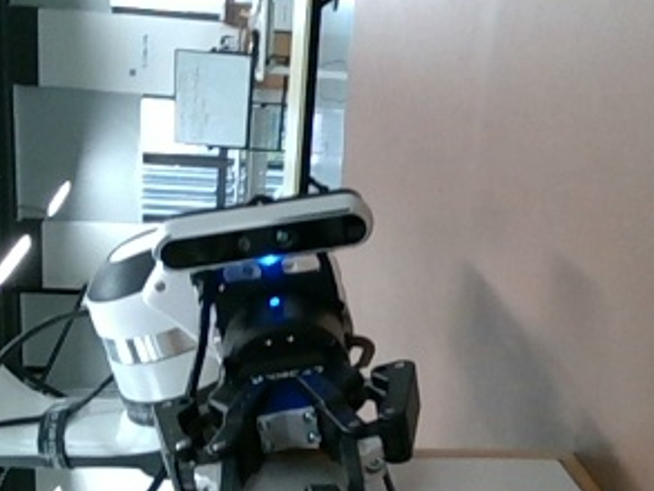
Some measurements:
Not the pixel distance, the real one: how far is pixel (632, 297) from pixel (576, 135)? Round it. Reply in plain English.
It comes to 12 cm.
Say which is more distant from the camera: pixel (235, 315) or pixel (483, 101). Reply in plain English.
That would be pixel (483, 101).
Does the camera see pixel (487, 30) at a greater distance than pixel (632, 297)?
yes
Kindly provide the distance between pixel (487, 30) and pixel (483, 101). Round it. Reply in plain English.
Estimated: 6 cm.
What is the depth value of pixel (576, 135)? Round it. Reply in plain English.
Around 50 cm.
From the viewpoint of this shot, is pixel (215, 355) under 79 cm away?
yes
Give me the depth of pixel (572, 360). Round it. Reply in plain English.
Pixel (572, 360) sits about 49 cm away.
